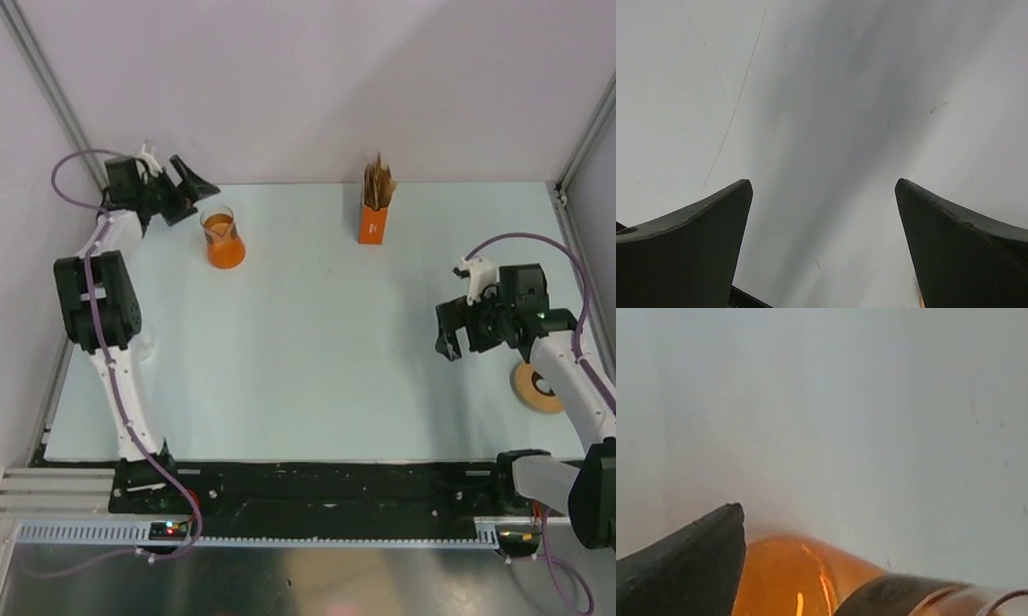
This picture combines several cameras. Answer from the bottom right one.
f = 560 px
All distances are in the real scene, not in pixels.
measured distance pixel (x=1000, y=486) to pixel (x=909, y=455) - 3.6 in
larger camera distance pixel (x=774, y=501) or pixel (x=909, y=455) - Pixel (x=909, y=455)
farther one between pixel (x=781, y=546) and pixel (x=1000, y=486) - Pixel (x=1000, y=486)
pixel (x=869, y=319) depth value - 12.0 in
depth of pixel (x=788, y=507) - 10.6 in
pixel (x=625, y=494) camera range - 8.9 in
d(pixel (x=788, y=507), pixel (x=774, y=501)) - 0.3 in
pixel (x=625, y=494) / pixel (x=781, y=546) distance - 2.8 in
